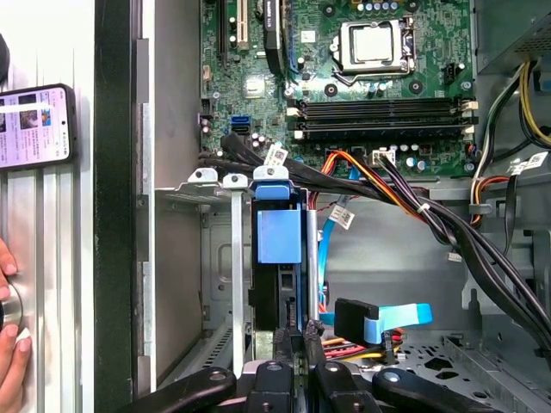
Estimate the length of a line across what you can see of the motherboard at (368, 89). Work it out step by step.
Physical size ≈ 24.2 cm
Endpoints: (201, 89), (473, 89)
Apparent size = 473 - 201 = 272 px
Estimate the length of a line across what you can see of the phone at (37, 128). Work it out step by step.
Physical size ≈ 7.8 cm
Endpoints: (35, 88), (39, 166)
Apparent size = √((39 - 35)² + (166 - 88)²) = 78 px
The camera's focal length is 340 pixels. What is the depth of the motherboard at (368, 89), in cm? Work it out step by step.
Depth = focal length × physical size / apparent size = 340 × 24.2 / 272 = 30.2 cm
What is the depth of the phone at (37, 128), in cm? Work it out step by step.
Depth = focal length × physical size / apparent size = 340 × 7.8 / 78 = 34.0 cm
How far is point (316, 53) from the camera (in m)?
0.308
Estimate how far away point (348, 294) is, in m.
0.317
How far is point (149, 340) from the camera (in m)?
0.160
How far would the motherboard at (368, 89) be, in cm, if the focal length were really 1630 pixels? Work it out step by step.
Depth = focal length × physical size / apparent size = 1630 × 24.2 / 272 = 145.0 cm
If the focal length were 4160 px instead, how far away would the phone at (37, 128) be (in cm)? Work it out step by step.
Depth = focal length × physical size / apparent size = 4160 × 7.8 / 78 = 416.0 cm
